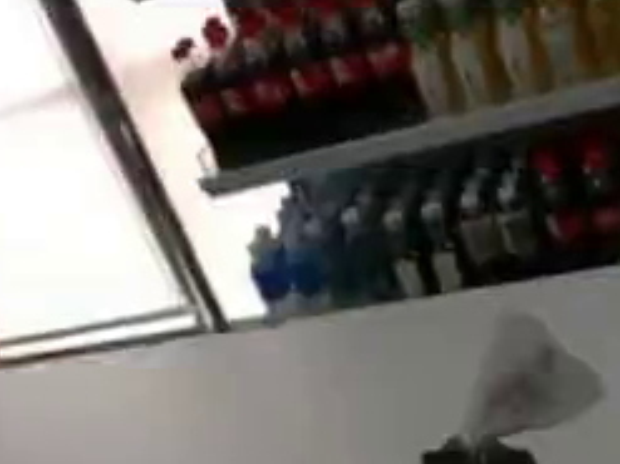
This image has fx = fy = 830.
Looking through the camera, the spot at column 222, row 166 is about 158cm away.
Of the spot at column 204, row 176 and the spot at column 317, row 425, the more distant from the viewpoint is the spot at column 204, row 176.
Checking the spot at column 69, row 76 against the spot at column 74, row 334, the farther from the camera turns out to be the spot at column 74, row 334.
